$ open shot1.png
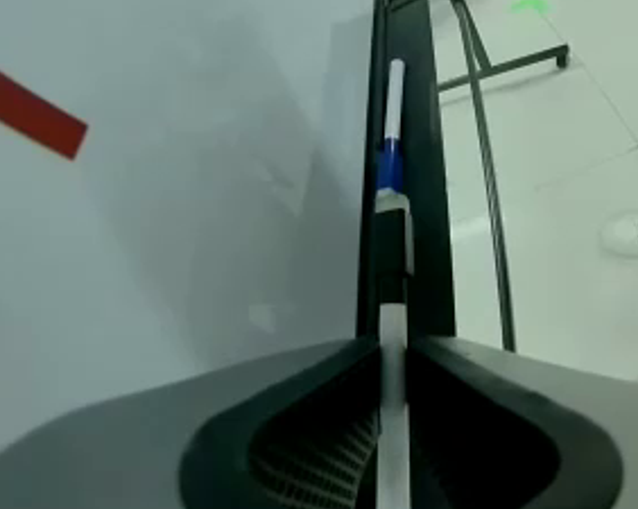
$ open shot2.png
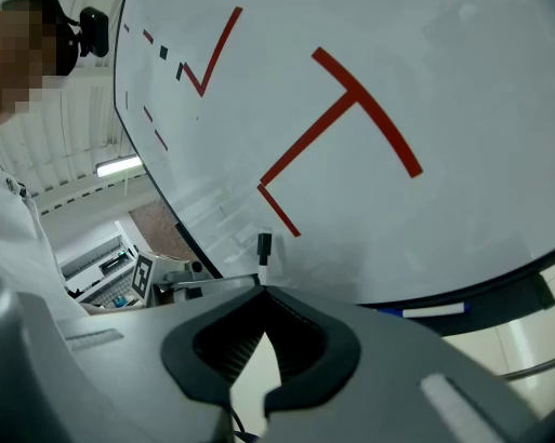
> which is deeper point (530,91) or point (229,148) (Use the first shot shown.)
Measured from the camera, the farther of point (530,91) and point (229,148) is point (530,91).
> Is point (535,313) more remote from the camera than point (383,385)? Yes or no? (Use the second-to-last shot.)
yes
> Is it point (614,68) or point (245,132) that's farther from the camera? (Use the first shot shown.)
Seen from the camera, of point (614,68) and point (245,132) the further one is point (614,68).
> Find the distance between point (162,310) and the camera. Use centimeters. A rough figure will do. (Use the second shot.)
The range from the camera to point (162,310) is 6cm.
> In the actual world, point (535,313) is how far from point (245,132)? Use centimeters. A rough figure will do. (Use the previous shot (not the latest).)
The Euclidean distance from point (535,313) to point (245,132) measures 95cm.
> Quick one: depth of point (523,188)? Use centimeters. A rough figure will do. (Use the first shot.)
Point (523,188) lies at roughly 92cm from the camera.
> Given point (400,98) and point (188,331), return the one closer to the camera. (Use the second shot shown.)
Looking at point (400,98) and point (188,331), the camera sits closer to point (188,331).
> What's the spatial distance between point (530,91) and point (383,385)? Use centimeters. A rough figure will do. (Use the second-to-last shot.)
A string stretched from point (530,91) to point (383,385) would measure 127cm.
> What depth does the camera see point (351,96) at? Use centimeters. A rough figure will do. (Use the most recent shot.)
From the lens, point (351,96) is about 10cm away.
